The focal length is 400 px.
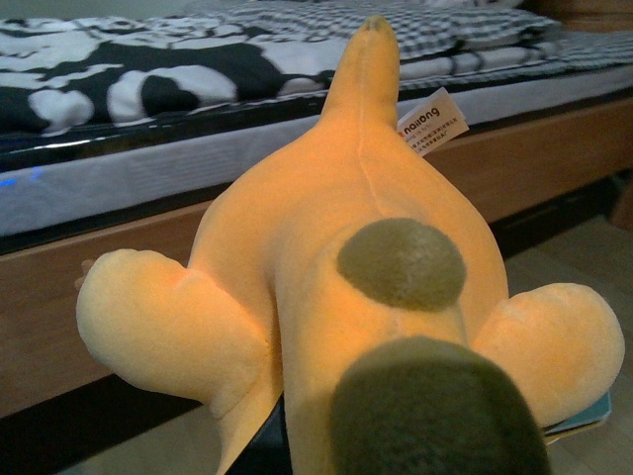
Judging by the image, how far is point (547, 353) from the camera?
0.351 feet

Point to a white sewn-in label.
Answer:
[432,121]

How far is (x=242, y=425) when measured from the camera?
0.104 meters

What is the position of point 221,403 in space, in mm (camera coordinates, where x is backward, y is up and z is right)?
(-109, -45, -27)

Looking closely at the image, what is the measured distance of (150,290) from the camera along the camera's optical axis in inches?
4.33

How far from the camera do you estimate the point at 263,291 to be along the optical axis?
11.1 centimetres

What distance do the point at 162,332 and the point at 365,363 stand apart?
0.234ft

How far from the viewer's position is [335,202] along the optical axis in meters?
0.099

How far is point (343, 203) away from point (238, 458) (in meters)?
0.059

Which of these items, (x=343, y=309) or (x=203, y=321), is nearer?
(x=343, y=309)

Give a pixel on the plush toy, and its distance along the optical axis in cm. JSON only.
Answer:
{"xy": [366, 298], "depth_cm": 5.9}

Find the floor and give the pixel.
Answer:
(574, 257)

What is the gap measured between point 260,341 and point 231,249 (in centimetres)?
3.0

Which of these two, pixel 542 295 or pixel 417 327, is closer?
pixel 417 327

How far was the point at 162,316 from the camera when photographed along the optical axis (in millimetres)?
107

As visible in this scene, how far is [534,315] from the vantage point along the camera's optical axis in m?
0.113

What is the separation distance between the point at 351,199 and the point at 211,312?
50 millimetres

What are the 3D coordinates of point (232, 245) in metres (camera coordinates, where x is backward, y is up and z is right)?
(-0.120, -0.001, -0.025)

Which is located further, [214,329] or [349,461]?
[214,329]

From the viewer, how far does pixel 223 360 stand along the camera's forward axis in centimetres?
10.6
